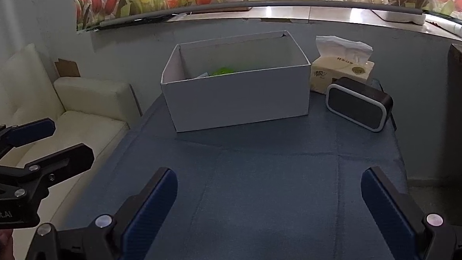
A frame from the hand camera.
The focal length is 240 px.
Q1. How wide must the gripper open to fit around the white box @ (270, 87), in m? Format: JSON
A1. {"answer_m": 0.279}

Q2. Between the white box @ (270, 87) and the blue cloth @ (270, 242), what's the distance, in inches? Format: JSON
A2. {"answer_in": 10.8}

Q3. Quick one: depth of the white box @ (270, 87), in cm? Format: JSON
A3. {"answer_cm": 45.4}

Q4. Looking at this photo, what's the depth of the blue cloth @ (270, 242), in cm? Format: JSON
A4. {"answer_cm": 28.9}

